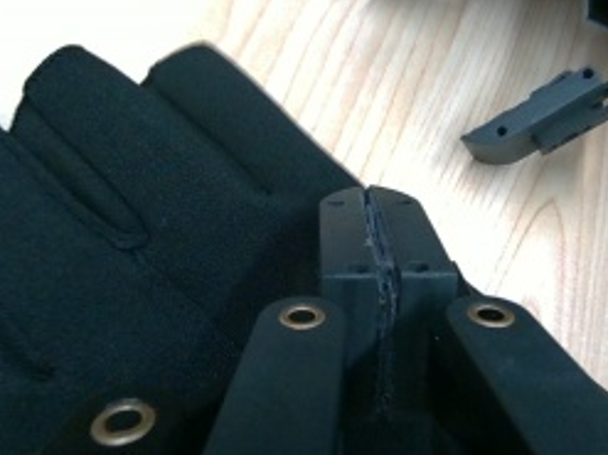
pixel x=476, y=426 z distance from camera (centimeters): 6.6
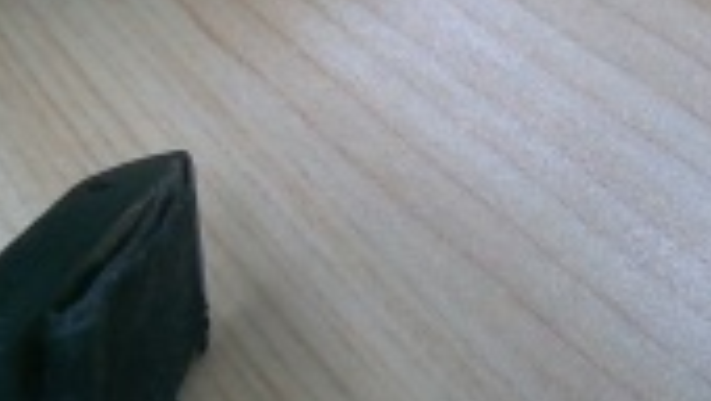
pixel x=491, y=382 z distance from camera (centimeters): 10.3
